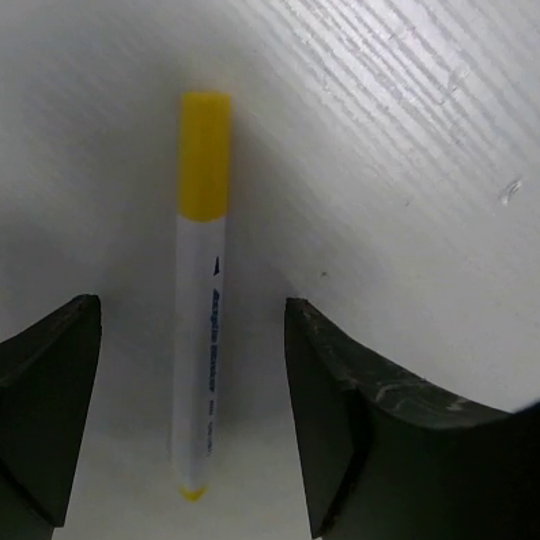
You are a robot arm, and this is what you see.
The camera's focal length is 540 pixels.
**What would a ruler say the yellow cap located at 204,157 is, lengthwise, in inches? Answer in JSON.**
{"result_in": 1.2}

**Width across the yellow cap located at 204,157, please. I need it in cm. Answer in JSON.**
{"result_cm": 1.2}

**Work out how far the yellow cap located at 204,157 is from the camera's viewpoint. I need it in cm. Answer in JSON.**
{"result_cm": 13.0}

